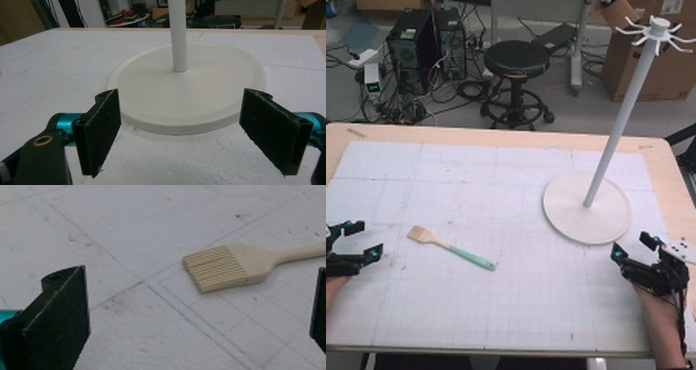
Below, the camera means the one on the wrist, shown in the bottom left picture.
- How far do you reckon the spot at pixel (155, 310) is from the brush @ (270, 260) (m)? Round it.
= 0.08
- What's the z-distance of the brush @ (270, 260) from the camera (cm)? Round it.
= 20
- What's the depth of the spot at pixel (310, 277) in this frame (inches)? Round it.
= 8
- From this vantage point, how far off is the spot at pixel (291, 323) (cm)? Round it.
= 17
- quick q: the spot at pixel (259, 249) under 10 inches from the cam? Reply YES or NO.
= YES
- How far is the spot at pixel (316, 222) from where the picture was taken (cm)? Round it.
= 25
